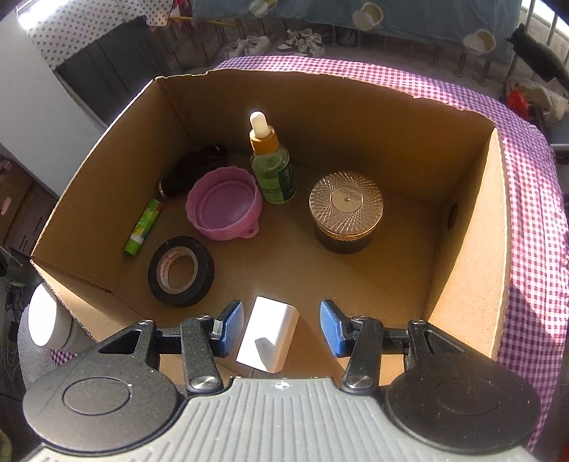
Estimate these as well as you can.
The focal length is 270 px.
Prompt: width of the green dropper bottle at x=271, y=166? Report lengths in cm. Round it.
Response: about 3 cm

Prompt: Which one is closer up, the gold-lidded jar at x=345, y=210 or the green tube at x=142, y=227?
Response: the gold-lidded jar

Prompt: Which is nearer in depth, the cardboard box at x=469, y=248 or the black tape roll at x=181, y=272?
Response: the cardboard box

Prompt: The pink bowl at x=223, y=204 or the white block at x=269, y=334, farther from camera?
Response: the pink bowl

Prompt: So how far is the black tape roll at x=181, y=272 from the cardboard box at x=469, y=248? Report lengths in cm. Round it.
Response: about 23 cm

